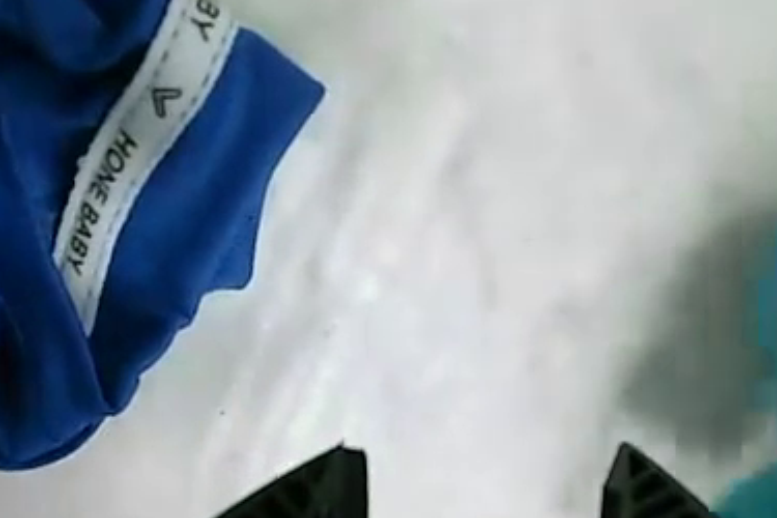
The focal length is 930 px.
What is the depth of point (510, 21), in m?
0.15
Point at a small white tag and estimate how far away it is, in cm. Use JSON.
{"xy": [177, 75], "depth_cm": 13.9}
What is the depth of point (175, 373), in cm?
18.6
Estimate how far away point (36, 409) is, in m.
0.15
